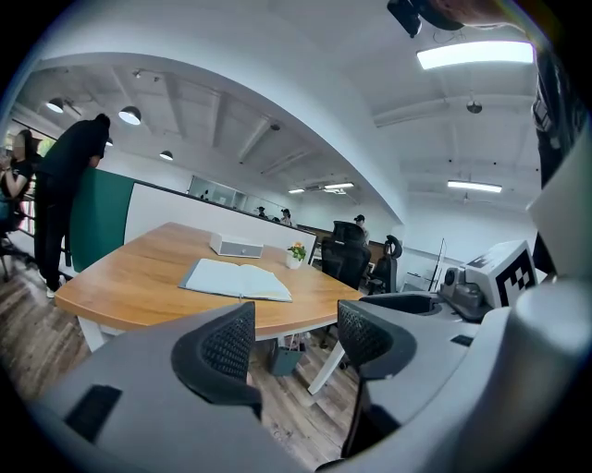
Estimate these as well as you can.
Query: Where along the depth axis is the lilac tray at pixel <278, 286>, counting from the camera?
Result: Not in the image.
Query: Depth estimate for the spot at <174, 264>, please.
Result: Roughly 348 millimeters.
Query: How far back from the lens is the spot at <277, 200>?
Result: Roughly 5553 millimeters.
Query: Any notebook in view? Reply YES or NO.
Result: YES.
